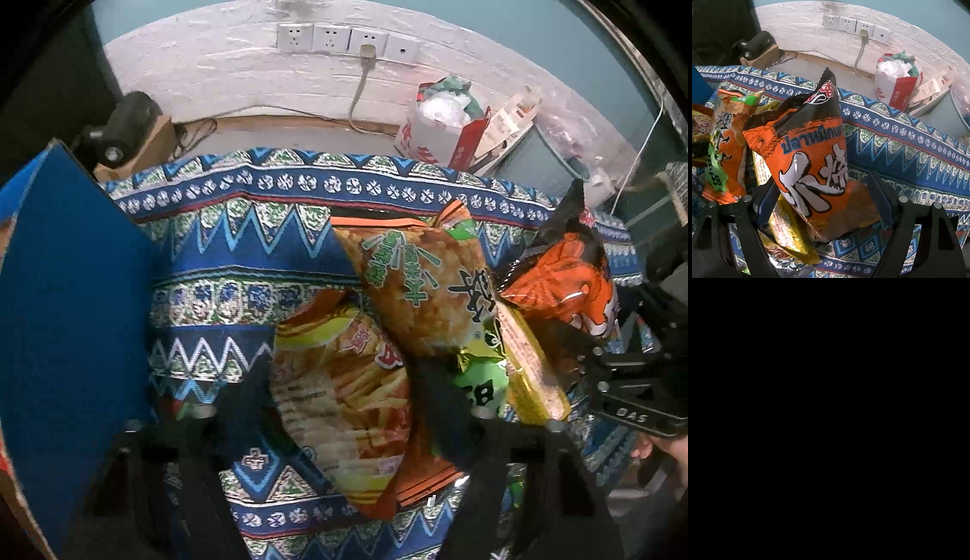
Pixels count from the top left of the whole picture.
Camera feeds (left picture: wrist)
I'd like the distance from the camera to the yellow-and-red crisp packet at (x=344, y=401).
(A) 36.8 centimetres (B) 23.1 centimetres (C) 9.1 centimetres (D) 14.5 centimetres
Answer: C
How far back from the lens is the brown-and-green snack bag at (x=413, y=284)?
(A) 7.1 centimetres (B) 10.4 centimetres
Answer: B
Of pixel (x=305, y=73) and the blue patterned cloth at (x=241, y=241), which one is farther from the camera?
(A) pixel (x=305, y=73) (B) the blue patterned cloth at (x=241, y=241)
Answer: A
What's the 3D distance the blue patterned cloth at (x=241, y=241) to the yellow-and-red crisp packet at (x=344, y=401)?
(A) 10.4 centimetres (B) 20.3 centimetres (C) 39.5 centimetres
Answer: A
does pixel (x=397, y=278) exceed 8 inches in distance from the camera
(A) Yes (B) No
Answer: B
